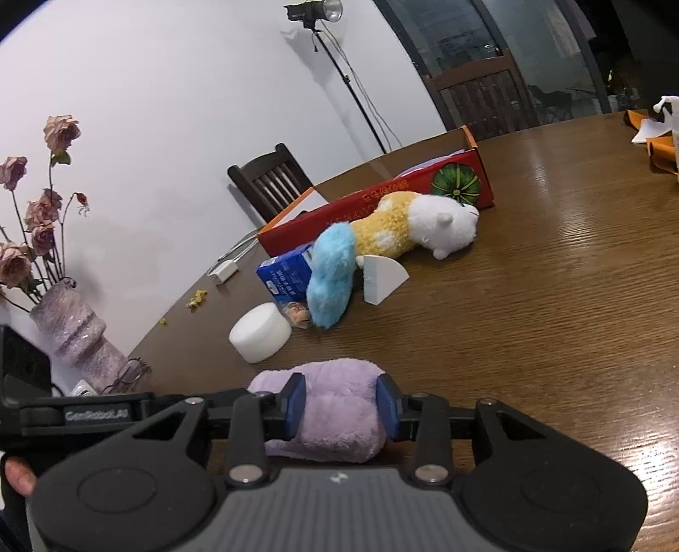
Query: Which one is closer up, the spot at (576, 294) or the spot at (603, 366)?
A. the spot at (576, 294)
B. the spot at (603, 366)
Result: B
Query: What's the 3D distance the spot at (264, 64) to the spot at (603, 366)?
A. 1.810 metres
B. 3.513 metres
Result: A
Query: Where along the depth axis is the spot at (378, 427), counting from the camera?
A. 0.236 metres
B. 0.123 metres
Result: B
